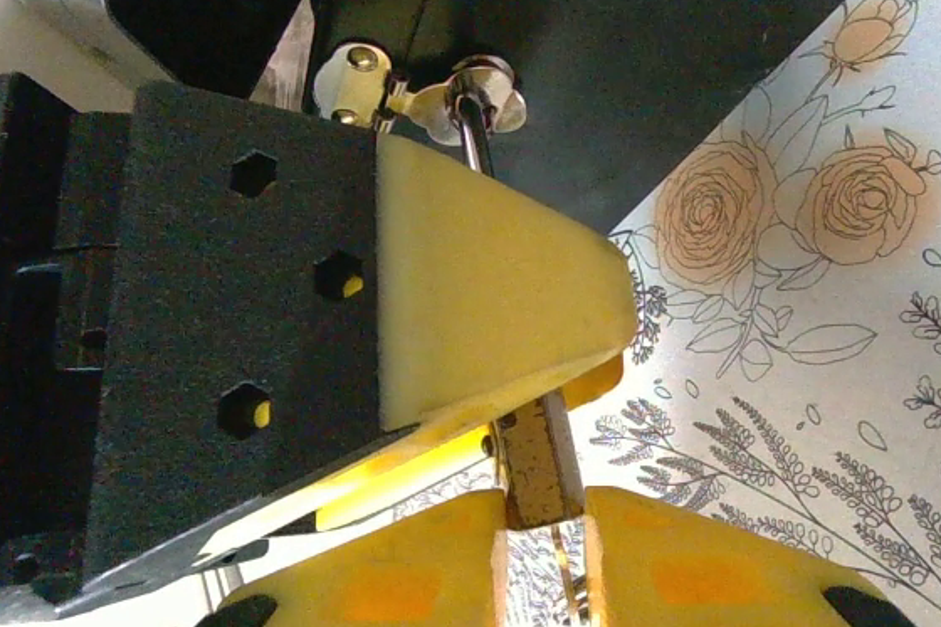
Q: How much left-right adjustment before the fingers are lined up with the silvery shackle at x=473, y=120, in cm?
A: 1.3 centimetres left.
Q: How far to go forward till I'm level with the silvery shackle at x=473, y=120?
A: 52.0 centimetres B: 5.6 centimetres C: 11.7 centimetres D: 24.7 centimetres
A: B
Q: Could you tell me the side and height adjustment to line the gripper up with the small brass padlock at x=535, y=463, in cm?
A: 0.2 centimetres left, 1.0 centimetres up.
Q: To line the tool tip up with the silvery shackle at x=473, y=120, do you move up or down in the image?
A: down B: up
A: B
